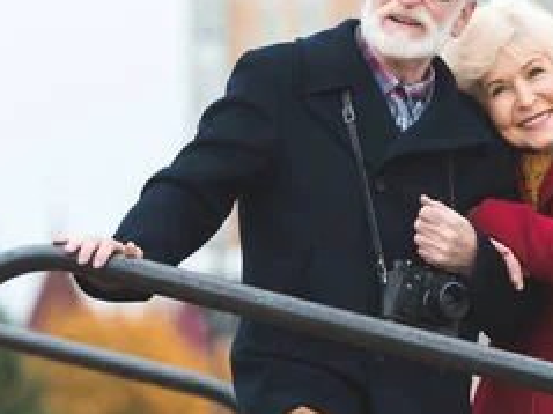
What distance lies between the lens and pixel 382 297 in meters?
6.20

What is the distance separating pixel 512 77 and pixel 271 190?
0.42 meters

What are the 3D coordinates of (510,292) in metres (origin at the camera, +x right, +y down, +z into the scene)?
(0.36, 0.13, 6.29)

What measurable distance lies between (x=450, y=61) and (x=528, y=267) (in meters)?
0.45

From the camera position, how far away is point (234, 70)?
6269 mm

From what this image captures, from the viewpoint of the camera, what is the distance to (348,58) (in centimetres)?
640

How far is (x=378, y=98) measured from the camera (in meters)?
6.38

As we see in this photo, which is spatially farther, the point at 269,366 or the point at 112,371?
the point at 112,371

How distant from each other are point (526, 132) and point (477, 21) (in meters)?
0.20

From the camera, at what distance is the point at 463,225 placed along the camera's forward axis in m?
6.20

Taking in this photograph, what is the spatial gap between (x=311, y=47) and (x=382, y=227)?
1.08 ft

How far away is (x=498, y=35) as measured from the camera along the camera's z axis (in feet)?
20.9

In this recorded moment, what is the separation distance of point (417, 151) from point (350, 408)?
406 mm

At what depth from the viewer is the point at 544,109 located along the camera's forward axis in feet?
20.8

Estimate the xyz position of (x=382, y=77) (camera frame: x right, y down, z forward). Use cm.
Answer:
(17, -20, 642)

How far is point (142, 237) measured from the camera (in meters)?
6.20

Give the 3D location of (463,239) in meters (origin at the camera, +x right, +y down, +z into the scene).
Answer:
(0.28, 0.05, 6.18)

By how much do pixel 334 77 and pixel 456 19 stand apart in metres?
0.22

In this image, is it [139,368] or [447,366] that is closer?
[447,366]

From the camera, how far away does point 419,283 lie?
6.16m

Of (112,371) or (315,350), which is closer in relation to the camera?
(315,350)
